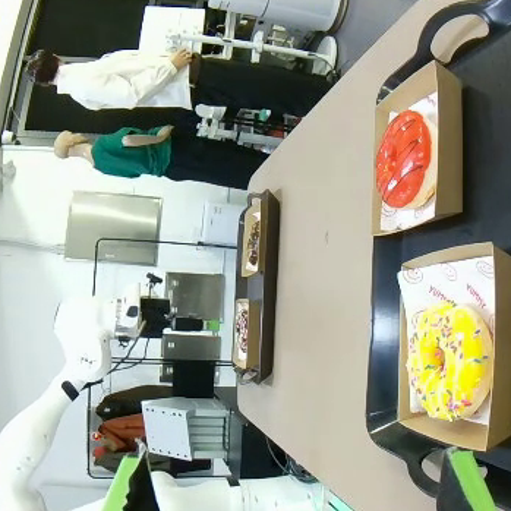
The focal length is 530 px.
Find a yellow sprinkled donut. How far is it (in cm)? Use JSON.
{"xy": [450, 341], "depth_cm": 38.9}
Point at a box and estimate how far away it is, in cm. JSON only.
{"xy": [434, 79], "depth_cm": 41.8}
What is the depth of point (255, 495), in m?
1.14
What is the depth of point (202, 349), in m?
4.79
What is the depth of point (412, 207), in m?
0.47
